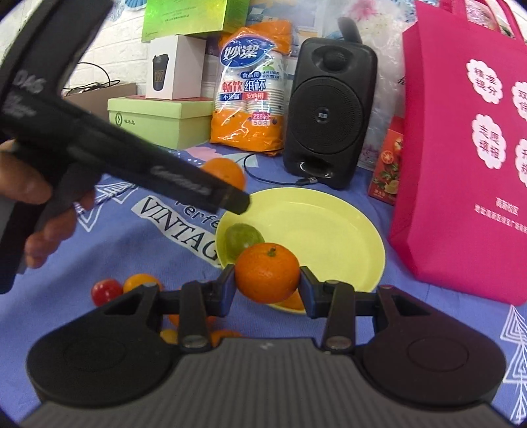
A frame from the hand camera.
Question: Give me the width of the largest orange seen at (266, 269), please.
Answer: 0.034 m

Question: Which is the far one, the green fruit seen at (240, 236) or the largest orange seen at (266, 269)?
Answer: The green fruit

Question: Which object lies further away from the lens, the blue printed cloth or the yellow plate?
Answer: The yellow plate

